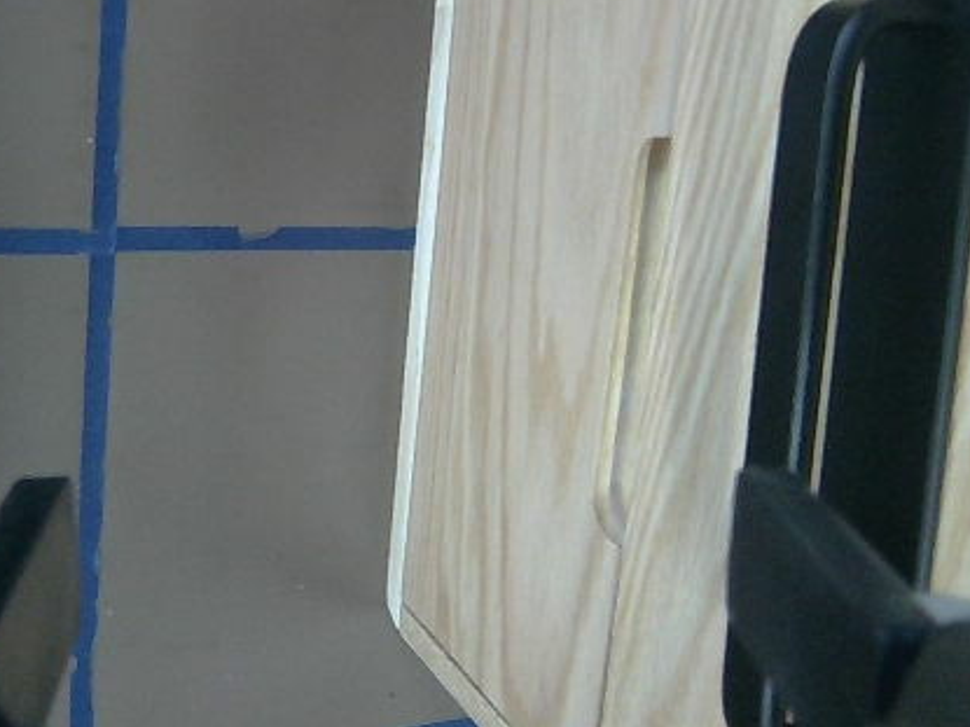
**Question:** Please report the up or down distance, in the wrist camera image, between the gripper's pointing line and the handle at <875, 316>.
**Answer:** Up by 0.7 cm

**Question:** how far forward must the claw go to be level with the handle at <875, 316>
**Answer:** 7.7 cm

**Question:** Tell me the sideways offset of the handle at <875, 316> relative to the end effector.
**Answer:** Right by 10.3 cm

